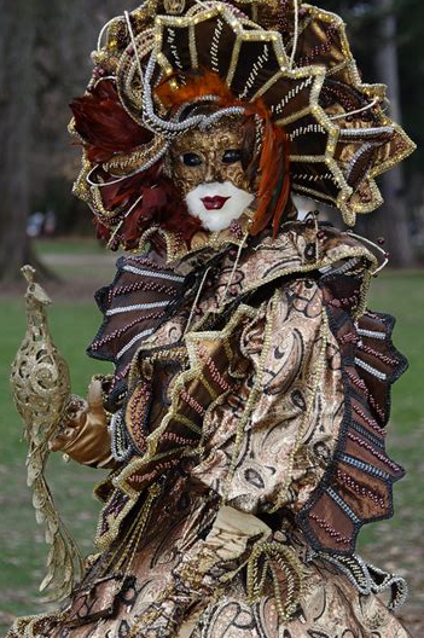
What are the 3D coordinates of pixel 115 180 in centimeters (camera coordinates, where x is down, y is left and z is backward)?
(-37, 26, -303)

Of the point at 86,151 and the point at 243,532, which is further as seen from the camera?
the point at 86,151

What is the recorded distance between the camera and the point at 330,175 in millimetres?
2836

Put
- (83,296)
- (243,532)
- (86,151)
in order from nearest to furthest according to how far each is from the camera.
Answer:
(243,532) → (86,151) → (83,296)

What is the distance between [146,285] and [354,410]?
0.73m

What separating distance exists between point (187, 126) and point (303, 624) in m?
1.21

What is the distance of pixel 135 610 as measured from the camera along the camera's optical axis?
2730mm

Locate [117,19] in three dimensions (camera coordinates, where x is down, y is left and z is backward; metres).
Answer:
(-0.76, 0.24, -2.90)

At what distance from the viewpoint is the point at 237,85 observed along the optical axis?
110 inches

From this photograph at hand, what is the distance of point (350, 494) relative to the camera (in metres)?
2.64

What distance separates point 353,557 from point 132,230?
3.32ft

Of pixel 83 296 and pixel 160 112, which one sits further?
pixel 83 296

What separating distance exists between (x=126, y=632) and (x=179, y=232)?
3.29ft

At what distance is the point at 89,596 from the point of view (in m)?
2.85

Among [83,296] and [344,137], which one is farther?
[83,296]

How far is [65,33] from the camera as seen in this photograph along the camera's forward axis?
19.2 meters

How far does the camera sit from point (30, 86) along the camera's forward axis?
772 inches

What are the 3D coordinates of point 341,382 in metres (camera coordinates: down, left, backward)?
(0.14, -0.29, -2.63)

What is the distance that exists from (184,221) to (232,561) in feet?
2.93

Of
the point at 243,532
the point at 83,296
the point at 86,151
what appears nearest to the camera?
the point at 243,532

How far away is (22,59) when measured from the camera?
1923 centimetres

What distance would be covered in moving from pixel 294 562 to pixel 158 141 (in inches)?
42.8

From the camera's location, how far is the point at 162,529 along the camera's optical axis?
287 cm
